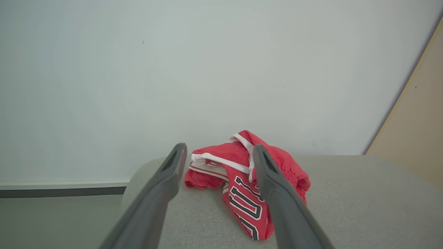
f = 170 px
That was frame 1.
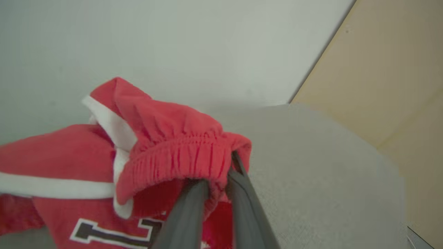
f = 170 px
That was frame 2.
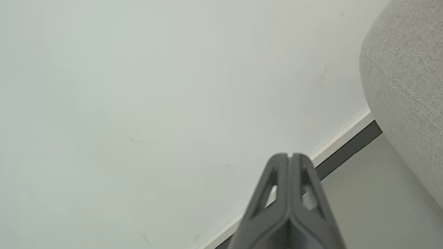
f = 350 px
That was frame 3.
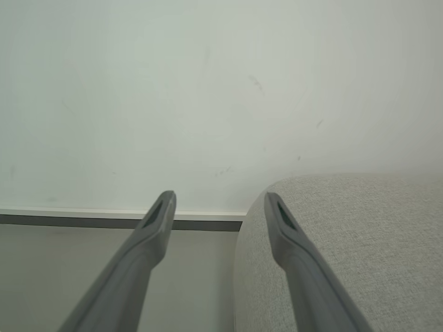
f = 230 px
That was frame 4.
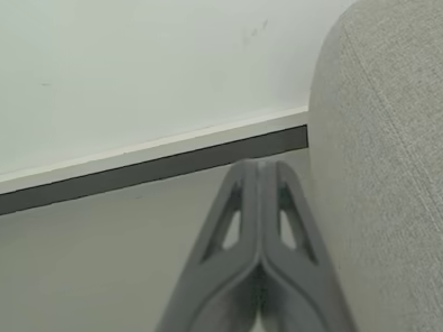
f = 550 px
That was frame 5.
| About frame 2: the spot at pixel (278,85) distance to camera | 83 centimetres |
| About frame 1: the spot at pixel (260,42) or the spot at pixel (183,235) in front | the spot at pixel (183,235) |
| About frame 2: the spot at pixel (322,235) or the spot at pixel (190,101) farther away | the spot at pixel (190,101) |
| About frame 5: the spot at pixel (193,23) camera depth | 70 centimetres |
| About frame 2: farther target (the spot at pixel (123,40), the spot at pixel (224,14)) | the spot at pixel (224,14) |
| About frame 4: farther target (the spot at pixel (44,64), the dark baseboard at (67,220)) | the dark baseboard at (67,220) |
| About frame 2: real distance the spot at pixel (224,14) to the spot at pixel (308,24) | 41 centimetres |
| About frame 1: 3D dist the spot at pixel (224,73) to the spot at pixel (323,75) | 45 centimetres |
